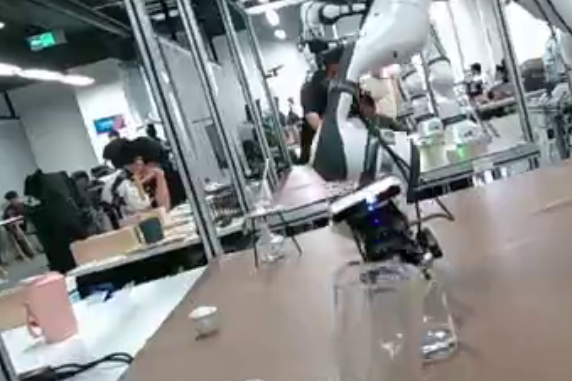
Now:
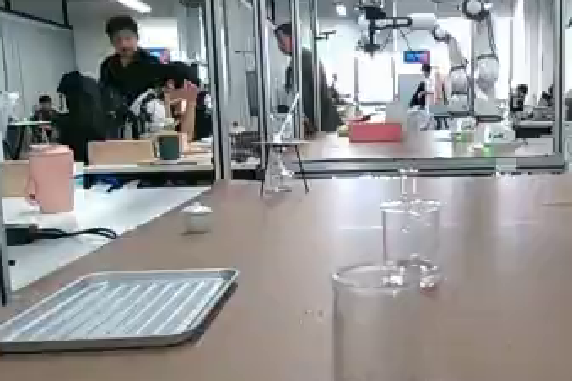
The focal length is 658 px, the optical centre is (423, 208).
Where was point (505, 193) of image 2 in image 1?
[492, 208]
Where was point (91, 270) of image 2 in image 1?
out of view
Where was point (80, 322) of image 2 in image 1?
out of view
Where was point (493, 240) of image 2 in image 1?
[496, 275]
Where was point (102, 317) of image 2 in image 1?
out of view
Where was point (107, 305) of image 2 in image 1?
out of view
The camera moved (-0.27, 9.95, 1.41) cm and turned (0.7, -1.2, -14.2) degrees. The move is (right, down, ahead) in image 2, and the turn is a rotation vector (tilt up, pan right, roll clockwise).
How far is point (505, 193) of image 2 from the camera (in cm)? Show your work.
Same point in image 1: (492, 208)
Lens distortion: small
Without the rotation = (492, 208) rotated by (-0.7, 1.2, 14.2) degrees = (503, 235)
Parallax in y = 235 - 193 = 42 px
Pixels from centre = 235 - 208 = 27 px
Depth = (focal length × move down - pixels from centre × move ahead) / parallax = (658 × 9.95 - 27 × 1.41) / 42 = (6547.1 - 38.07) / 42 = 6509.03 / 42 = 155.0 cm
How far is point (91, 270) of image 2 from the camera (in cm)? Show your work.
Same point in image 1: out of view, so can't triangulate
Estimated depth ≈ 90.0 cm
